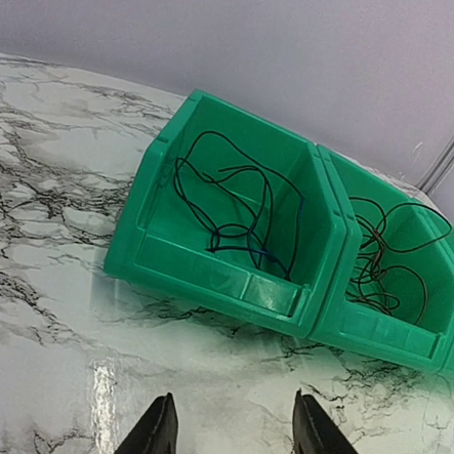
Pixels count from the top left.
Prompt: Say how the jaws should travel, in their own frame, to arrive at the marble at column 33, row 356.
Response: left by 9.7 cm, down by 2.6 cm, forward by 4.0 cm

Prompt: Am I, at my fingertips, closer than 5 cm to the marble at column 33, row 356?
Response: no

